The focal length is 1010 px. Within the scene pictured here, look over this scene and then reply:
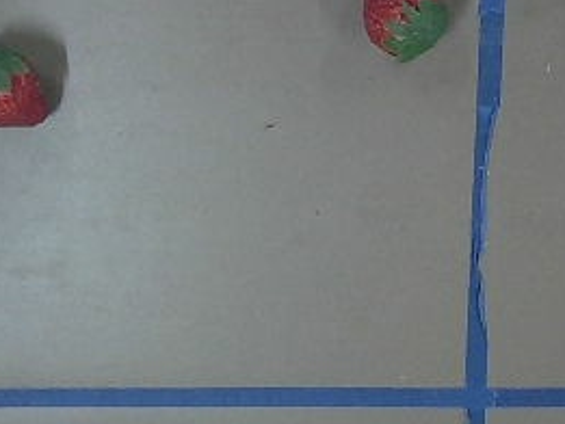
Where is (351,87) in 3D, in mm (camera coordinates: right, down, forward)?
(29, -53, 422)

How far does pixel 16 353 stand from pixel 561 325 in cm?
25.0

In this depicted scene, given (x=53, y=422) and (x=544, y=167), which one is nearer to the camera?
(x=544, y=167)

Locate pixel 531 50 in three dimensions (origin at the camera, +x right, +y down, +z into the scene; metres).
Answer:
(0.104, -0.067, 0.412)

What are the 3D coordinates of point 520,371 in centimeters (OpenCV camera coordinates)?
(10.9, 7.3, 45.9)

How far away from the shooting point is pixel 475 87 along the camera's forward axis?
41.9 cm

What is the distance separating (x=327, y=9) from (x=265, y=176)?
77mm

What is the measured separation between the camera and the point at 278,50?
1.375 feet

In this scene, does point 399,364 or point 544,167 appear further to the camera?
point 399,364

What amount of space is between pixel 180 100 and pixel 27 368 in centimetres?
14.8

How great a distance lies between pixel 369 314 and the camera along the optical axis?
455mm

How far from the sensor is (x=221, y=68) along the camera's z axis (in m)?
0.423

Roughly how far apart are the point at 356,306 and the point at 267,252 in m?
0.047

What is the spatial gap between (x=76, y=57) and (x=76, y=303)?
0.369 feet

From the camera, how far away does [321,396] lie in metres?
0.469

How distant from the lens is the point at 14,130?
437 millimetres

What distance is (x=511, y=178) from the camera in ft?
1.411

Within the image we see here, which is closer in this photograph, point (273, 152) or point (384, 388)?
point (273, 152)

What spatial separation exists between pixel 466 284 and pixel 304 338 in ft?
0.255

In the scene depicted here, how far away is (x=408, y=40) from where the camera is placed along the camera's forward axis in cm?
38.4

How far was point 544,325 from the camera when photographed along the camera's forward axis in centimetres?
45.1
